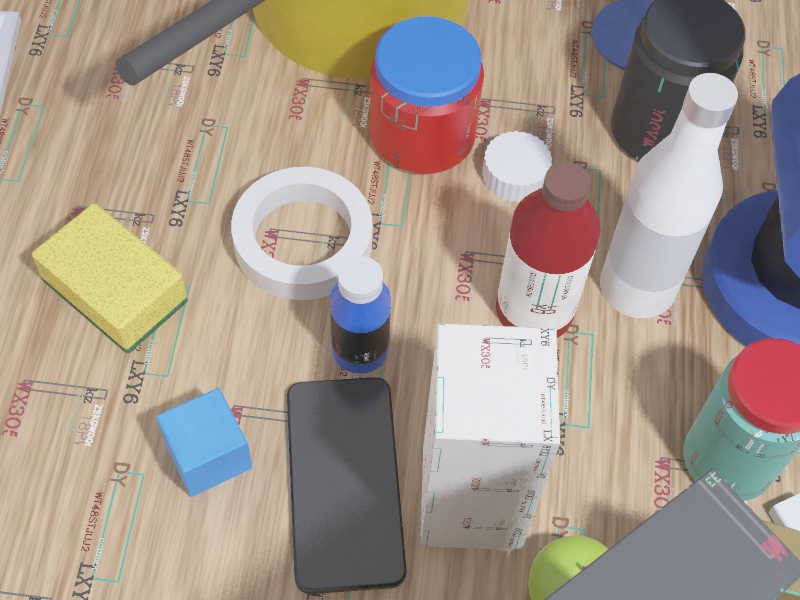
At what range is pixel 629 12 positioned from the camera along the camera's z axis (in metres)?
1.08

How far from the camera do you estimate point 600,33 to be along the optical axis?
42.19 inches

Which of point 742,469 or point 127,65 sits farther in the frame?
point 127,65

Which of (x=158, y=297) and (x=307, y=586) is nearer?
(x=307, y=586)

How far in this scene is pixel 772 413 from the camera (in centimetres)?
75.3

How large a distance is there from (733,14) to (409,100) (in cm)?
25.3

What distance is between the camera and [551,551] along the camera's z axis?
0.79 m

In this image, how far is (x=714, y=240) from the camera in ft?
3.06

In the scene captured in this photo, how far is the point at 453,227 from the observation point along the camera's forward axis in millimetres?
969

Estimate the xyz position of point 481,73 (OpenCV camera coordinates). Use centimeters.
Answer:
(6.3, -17.5, 94.3)

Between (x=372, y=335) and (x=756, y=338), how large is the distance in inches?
11.33

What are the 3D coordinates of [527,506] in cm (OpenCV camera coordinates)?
(8.0, 12.9, 76.4)

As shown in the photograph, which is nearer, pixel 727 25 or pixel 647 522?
pixel 647 522

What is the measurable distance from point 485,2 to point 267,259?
0.34 meters

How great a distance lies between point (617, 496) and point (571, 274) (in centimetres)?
16.1

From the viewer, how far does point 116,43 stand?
3.459 feet

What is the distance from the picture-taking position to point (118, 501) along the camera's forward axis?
2.778 feet
